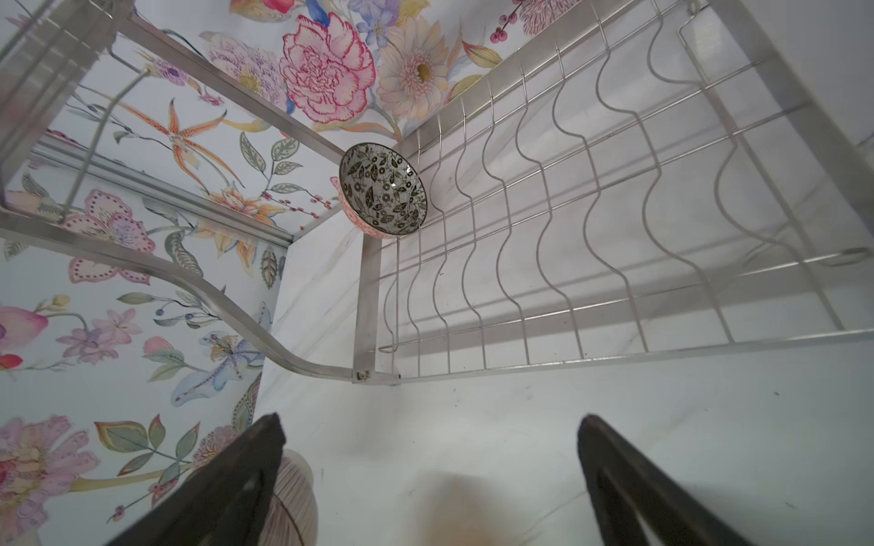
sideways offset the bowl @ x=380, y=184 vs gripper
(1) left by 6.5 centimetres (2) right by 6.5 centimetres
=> 1
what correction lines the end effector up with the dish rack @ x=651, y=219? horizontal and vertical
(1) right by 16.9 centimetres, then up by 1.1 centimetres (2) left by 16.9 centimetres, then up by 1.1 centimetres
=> 1
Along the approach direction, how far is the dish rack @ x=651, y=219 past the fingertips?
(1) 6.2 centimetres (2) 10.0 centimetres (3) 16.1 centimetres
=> 3
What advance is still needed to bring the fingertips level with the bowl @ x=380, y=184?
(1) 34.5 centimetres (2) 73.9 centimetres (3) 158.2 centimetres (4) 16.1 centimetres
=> 1
